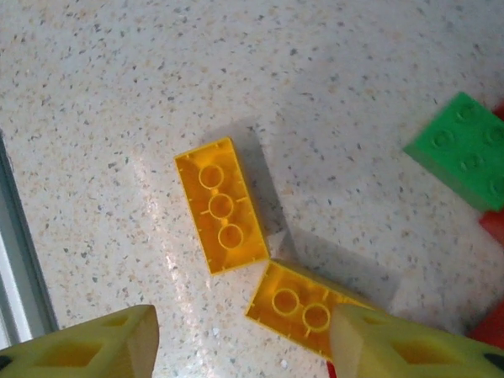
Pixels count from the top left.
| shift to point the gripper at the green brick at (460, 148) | 9.9 centimetres right, 2.7 centimetres up |
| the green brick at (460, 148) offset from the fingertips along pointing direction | 7.5 centimetres |
